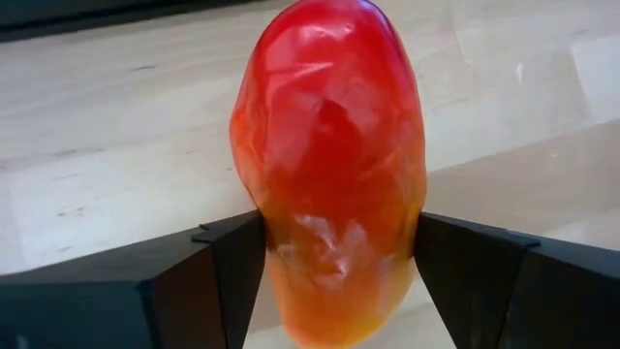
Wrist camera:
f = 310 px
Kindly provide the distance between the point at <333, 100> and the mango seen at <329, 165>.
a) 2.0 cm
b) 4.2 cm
a) 2.0 cm
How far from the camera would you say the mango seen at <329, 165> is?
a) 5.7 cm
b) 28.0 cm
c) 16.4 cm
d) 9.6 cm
d) 9.6 cm
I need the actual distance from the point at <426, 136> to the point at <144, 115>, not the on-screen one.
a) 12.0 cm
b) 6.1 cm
a) 12.0 cm
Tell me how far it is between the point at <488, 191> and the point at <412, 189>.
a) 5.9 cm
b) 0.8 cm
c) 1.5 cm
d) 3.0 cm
a) 5.9 cm
